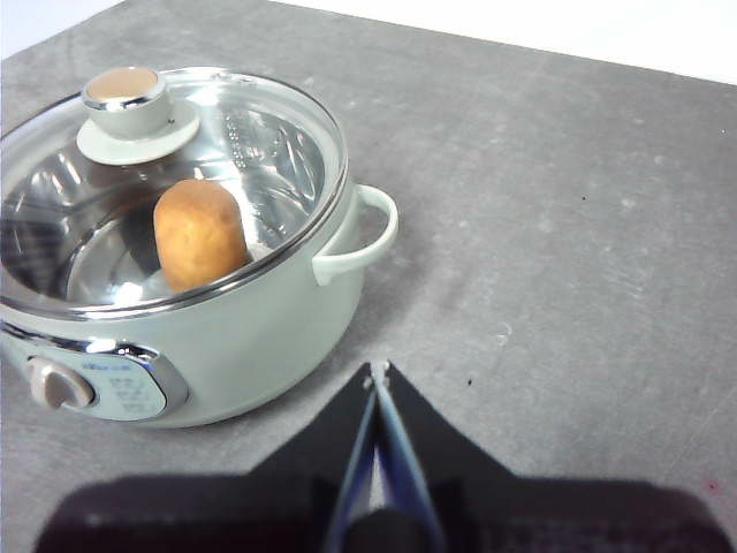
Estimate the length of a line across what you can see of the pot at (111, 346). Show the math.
Physical size ≈ 25.5 cm
Edges: (199, 68), (199, 423)
Apparent size = 423 − 68 = 355 px
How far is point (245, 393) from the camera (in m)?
0.321
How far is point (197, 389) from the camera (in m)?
0.300
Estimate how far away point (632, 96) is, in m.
0.615
